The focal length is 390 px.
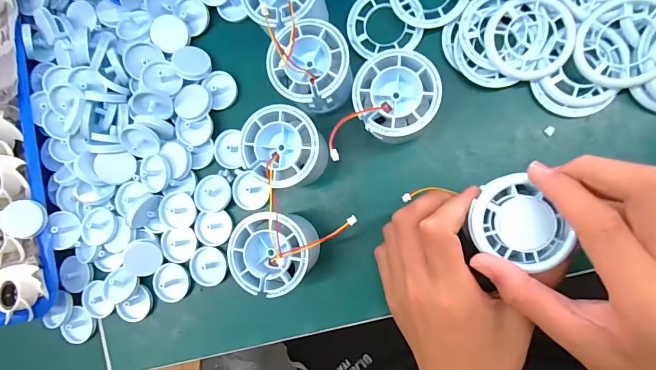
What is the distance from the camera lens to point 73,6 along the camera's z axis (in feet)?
1.096

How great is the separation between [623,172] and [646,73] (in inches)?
4.36

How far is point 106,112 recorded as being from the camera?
0.316 metres

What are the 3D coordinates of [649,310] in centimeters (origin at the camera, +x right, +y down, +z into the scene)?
(14.4, 5.6, 17.2)

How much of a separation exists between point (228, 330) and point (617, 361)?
26.0 centimetres

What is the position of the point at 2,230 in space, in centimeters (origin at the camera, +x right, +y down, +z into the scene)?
(-26.1, 3.7, 31.0)

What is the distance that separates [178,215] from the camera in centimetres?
31.7

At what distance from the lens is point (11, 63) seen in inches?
13.04

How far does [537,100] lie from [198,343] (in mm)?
324

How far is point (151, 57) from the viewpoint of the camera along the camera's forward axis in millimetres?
312

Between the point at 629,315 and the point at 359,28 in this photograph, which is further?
the point at 359,28

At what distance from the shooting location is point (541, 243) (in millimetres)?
222

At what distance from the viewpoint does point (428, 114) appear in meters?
0.243

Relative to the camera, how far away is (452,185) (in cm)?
29.5

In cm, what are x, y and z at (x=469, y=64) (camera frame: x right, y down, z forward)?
(10.4, -8.8, 28.2)

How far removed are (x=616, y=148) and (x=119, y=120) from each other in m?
0.375

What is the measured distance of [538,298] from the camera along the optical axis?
0.685 feet

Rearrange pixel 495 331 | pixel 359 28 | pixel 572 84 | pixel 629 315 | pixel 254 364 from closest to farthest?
pixel 629 315 → pixel 495 331 → pixel 572 84 → pixel 359 28 → pixel 254 364

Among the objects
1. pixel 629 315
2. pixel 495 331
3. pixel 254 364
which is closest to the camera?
pixel 629 315

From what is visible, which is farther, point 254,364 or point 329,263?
point 254,364

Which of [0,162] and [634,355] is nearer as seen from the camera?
[634,355]

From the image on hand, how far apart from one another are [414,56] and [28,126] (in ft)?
1.048

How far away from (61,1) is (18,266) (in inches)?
9.12
